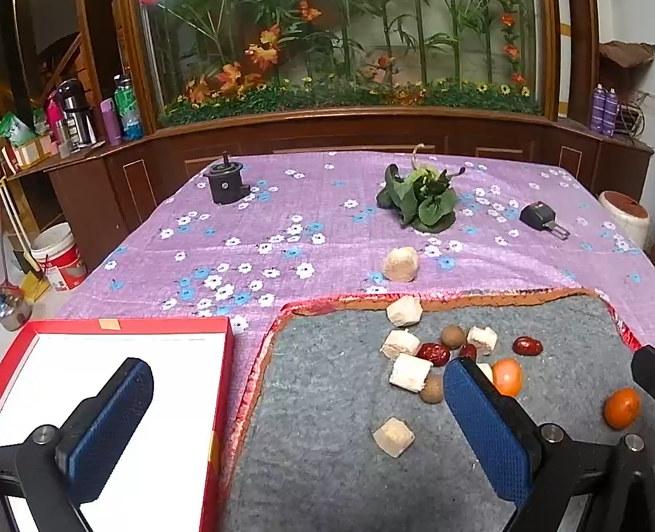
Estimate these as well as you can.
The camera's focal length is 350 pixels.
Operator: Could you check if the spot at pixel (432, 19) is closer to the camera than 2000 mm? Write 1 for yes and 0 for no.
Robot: 1
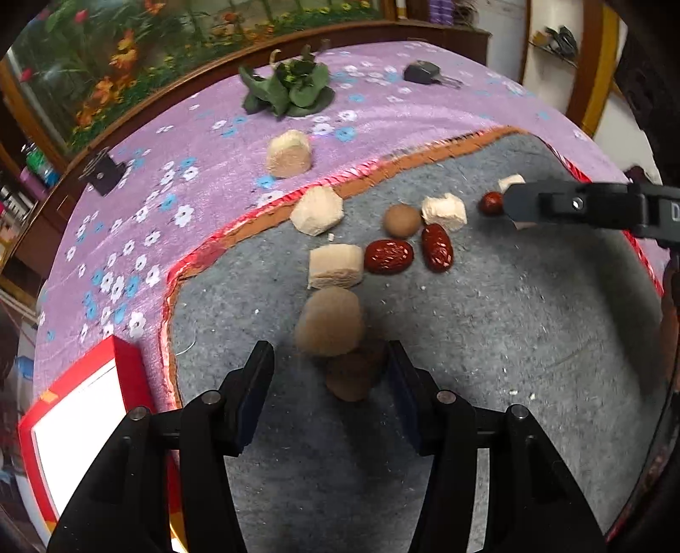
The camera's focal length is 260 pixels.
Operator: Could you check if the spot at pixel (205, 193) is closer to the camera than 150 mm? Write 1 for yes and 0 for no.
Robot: 0
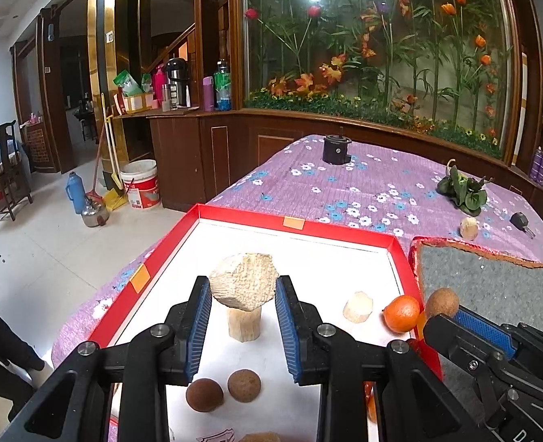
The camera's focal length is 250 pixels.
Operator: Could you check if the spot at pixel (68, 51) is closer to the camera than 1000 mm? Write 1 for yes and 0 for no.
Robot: 0
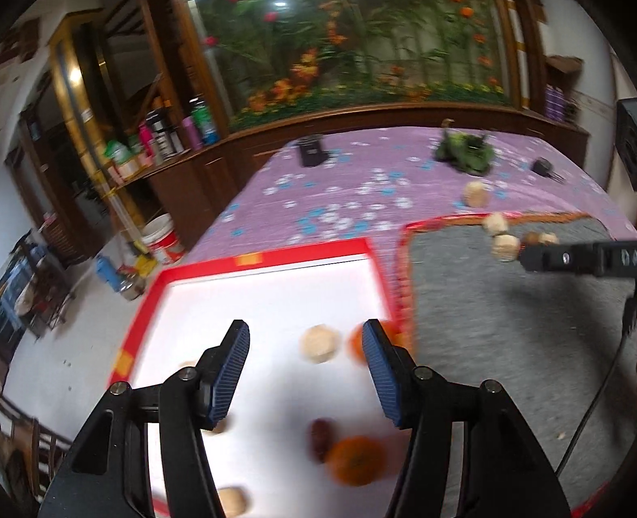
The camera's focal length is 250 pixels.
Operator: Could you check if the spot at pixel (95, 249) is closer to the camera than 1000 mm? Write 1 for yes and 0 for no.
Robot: 0
